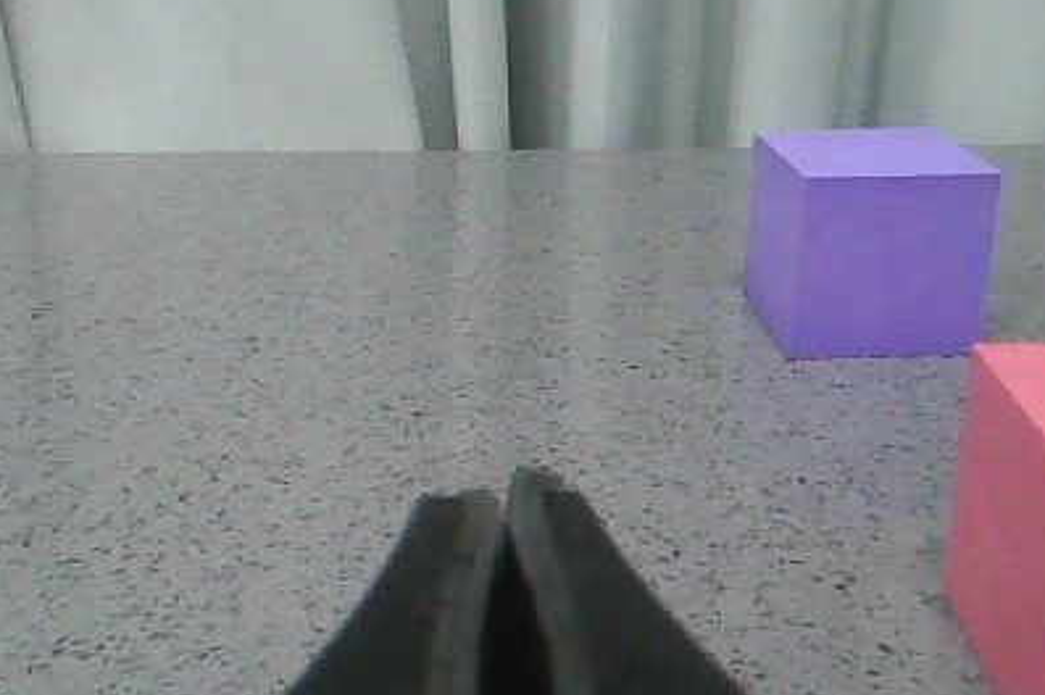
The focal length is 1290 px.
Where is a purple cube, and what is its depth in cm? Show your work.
Position in the image: (872, 225)
Opposite edges: (748, 242), (991, 242)
Apparent size = 991 − 748 = 243 px
True size ≈ 8.0 cm
Depth = focal length × true size / apparent size = 1290 × 8.0 / 243 = 42.5 cm
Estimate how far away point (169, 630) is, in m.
0.274
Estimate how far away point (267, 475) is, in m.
0.338
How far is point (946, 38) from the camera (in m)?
0.666
